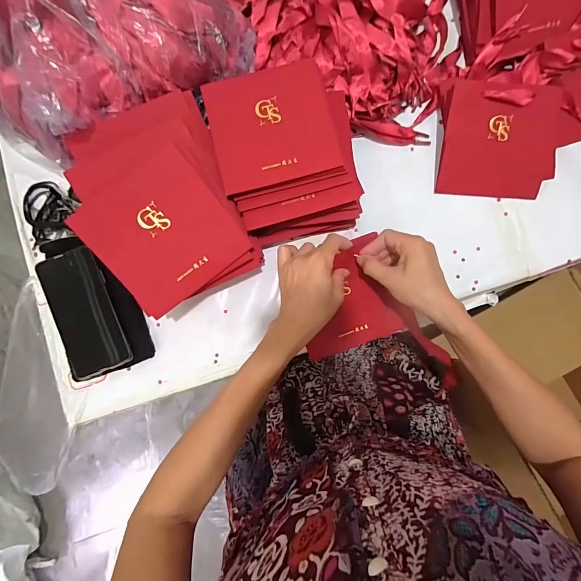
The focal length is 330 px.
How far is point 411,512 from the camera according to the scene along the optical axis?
0.232 m

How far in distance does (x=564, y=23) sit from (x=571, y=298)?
476mm

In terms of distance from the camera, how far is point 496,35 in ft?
1.385

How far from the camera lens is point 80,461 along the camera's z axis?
4.152ft

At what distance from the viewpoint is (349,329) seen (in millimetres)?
453

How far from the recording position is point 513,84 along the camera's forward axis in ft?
1.339

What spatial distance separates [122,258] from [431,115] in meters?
0.455

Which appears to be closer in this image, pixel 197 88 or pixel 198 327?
pixel 197 88

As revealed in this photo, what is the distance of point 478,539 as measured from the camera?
0.660 feet

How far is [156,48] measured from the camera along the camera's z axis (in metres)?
0.360

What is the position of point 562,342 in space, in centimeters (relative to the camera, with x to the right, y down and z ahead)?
(57.4, 10.8, 67.0)

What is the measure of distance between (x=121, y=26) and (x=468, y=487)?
532 millimetres

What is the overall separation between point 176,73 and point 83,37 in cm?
9.1

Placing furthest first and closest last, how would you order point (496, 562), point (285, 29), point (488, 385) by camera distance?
1. point (285, 29)
2. point (488, 385)
3. point (496, 562)

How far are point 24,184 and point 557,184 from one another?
2.490 feet

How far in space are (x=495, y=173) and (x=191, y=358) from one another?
0.496 meters

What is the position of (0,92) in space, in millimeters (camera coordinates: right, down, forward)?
(-308, -212, 367)

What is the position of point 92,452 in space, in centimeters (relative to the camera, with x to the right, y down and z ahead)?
(-74.2, 60.9, 130.0)

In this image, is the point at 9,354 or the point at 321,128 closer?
the point at 321,128

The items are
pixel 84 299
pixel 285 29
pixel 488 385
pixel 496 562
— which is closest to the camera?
pixel 496 562

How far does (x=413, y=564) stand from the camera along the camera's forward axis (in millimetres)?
204

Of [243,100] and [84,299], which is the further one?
[84,299]

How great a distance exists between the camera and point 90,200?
0.359 meters
